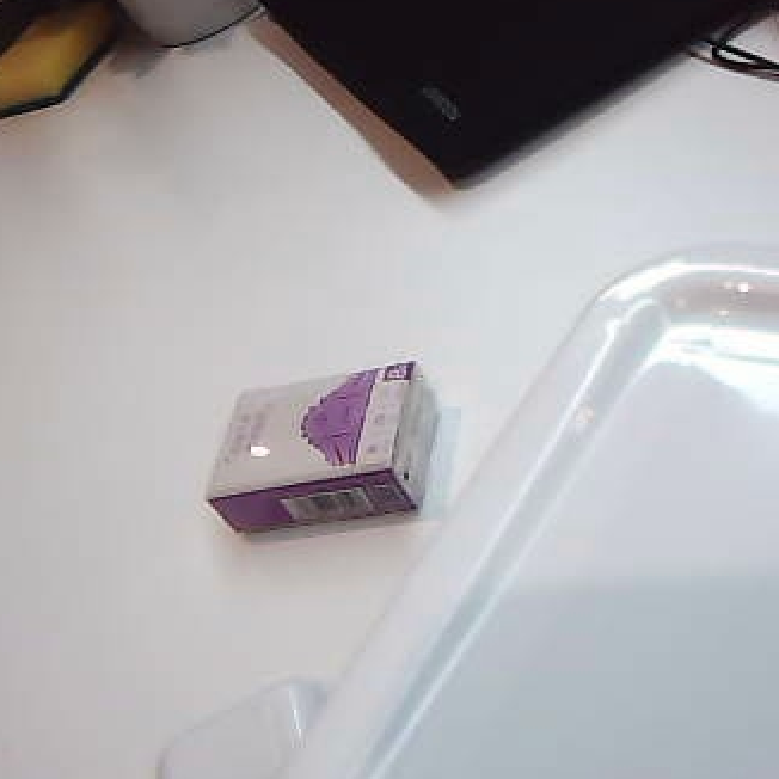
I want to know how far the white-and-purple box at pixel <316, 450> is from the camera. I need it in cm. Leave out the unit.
38.1

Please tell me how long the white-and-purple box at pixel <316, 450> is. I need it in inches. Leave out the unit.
3.2

